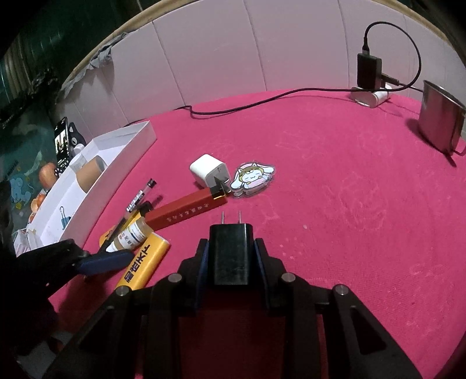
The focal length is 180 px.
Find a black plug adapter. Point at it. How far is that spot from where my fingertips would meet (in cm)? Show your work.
Where the fingertips would meet: pixel (232, 246), depth ≈ 12.9 cm
Black plug adapter: pixel (231, 253), depth ≈ 10.6 cm
Ahead = object depth − fingertip depth = 10.6 − 12.9 = -2.3 cm
Right of the fingertips ≈ -0.1 cm
Down from the fingertips ≈ -0.2 cm
Distance = √(ahead² + right² + down²) = √((-2.3)² + (-0.1)² + (-0.2)²) = 2.3 cm
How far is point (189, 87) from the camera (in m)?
0.347
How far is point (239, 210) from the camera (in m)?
0.153
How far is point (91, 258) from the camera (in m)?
0.114
